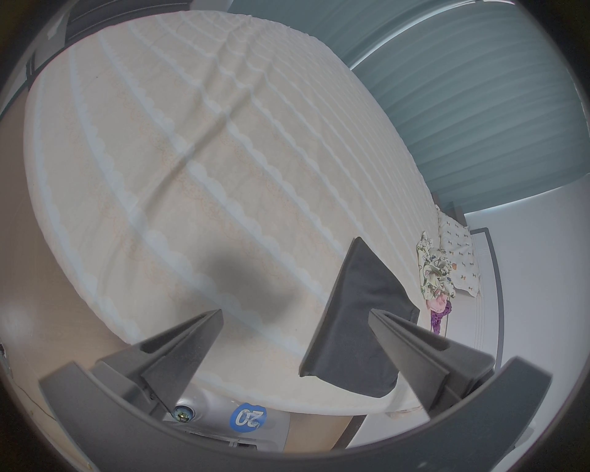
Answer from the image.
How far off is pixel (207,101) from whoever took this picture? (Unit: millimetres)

158

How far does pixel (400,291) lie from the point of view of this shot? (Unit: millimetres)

313

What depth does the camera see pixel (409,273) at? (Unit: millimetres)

421

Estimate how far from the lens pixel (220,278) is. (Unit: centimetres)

13.9

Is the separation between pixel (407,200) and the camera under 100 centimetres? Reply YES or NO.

YES

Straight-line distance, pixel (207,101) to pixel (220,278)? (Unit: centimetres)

22.8

